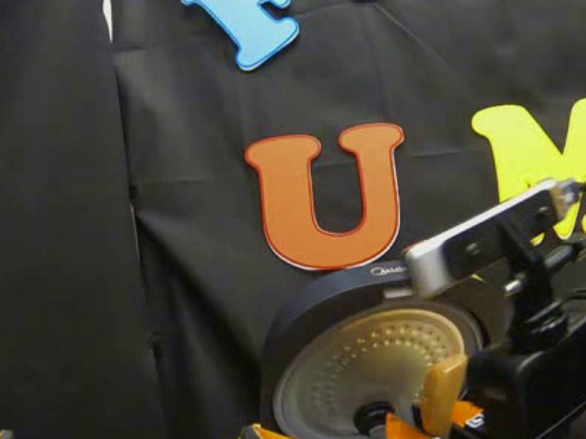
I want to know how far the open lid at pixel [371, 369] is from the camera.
approximately 39.4 cm

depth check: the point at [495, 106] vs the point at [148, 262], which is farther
the point at [148, 262]

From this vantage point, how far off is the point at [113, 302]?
approximately 89.2 cm

